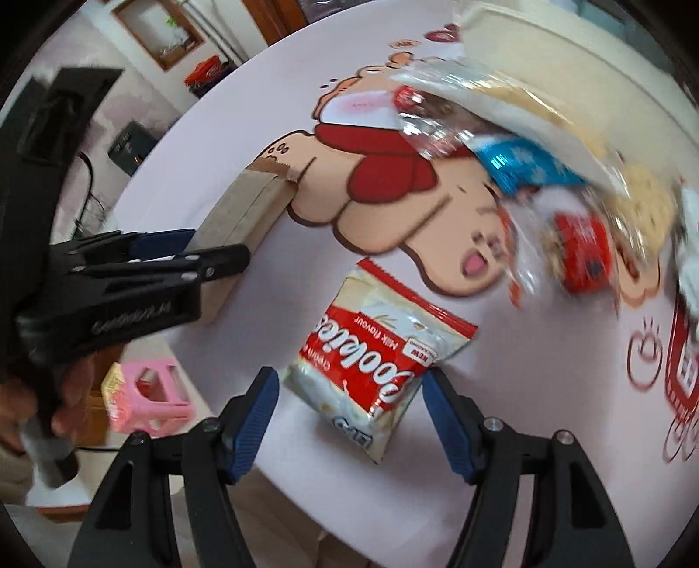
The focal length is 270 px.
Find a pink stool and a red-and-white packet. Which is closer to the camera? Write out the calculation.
Pink stool: pixel (149, 405), depth ≈ 80.7 cm
Red-and-white packet: pixel (358, 369), depth ≈ 11.8 cm
Depths: 11.8 < 80.7
Closer to the camera: red-and-white packet
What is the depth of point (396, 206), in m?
0.150
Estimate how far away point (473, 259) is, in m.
0.131
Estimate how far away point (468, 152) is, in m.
0.148
